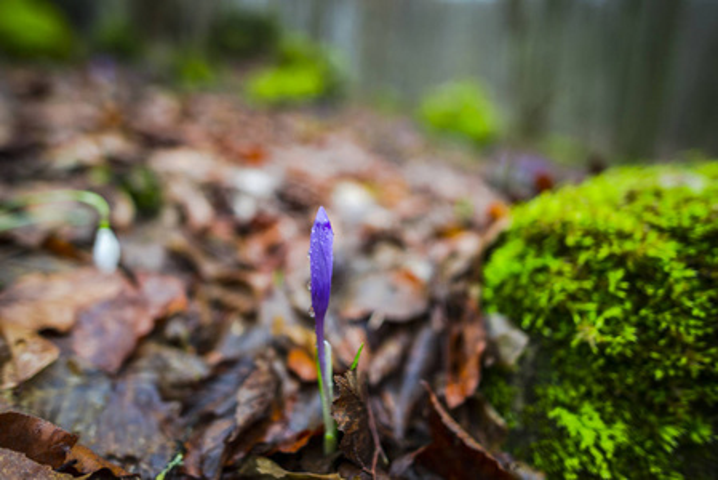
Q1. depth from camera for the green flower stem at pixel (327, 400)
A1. 6.3 inches

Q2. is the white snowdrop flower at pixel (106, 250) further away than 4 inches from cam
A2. yes

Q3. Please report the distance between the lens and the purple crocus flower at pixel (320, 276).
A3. 5.8 inches

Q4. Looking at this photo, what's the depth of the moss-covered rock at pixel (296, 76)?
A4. 45.3 inches

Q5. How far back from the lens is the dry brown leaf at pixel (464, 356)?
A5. 7.5 inches

